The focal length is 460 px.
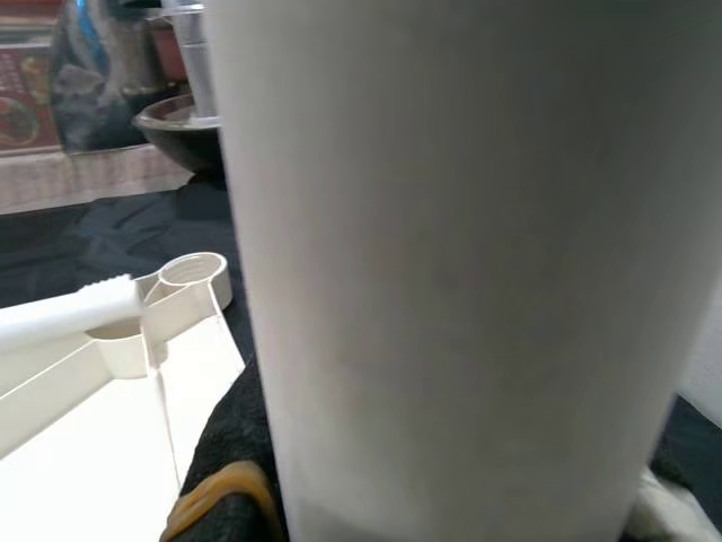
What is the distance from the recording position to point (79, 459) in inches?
9.97

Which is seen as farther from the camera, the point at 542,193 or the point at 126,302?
the point at 126,302

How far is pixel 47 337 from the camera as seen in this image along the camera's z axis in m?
0.297

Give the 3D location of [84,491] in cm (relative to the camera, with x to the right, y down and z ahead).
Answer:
(-14.4, 11.6, 23.6)

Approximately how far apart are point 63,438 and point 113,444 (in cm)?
3.1

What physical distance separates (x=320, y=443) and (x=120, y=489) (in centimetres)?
23.2

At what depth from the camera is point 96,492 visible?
235mm

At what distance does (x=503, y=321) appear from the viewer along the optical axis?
0.047 metres

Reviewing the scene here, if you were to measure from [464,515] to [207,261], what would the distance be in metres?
0.326

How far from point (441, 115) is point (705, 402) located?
0.931ft

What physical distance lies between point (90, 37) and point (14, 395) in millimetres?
757

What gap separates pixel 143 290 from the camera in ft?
1.063

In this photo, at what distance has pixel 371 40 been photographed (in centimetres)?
3.8

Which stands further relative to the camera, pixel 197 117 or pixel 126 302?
pixel 197 117

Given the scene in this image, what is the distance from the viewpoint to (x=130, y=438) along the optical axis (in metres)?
0.264

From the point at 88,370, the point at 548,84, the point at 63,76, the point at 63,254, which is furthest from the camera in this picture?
the point at 63,76

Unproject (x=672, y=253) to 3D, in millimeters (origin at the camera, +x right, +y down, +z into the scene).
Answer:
(31, -1, 45)

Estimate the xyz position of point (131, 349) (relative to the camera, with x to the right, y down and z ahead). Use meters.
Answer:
(-0.154, 0.054, 0.304)

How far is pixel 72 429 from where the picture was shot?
0.887 feet

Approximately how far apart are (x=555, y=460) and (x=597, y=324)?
0.064ft

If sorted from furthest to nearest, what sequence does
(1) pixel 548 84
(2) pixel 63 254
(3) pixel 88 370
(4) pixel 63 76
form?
(4) pixel 63 76 > (2) pixel 63 254 > (3) pixel 88 370 > (1) pixel 548 84

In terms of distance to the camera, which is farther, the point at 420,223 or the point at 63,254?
the point at 63,254

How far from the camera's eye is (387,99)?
0.040 metres
